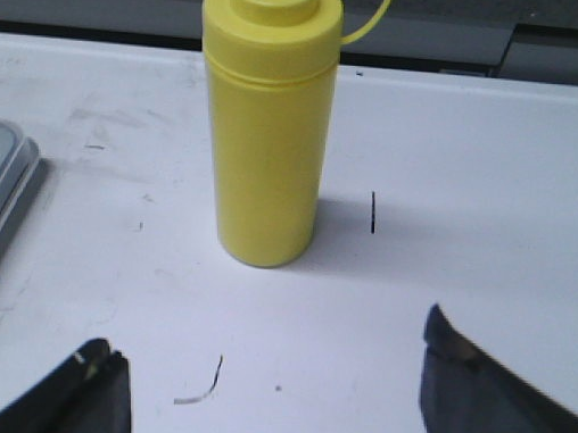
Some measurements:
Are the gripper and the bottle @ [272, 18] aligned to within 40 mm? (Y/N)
N

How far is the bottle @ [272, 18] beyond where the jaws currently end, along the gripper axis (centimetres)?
14.2 cm

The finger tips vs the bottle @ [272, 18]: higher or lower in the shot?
lower

